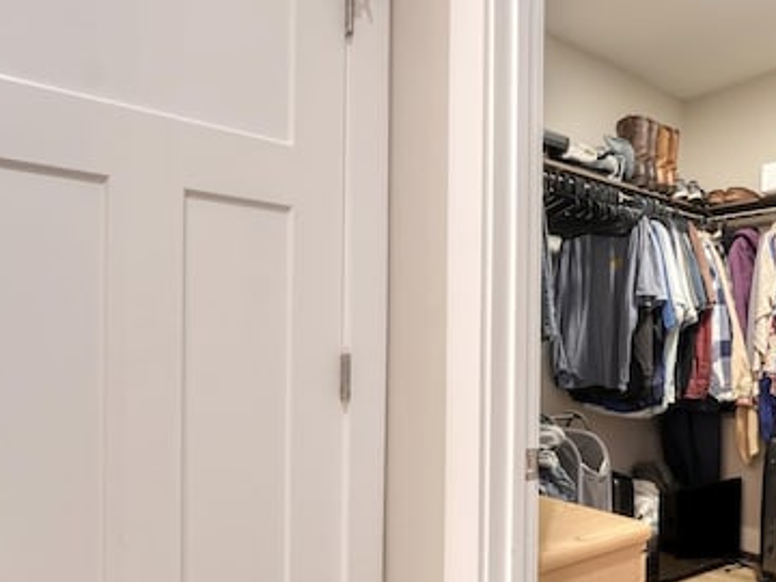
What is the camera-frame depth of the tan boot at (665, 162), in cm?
283.4
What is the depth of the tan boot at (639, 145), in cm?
275.6
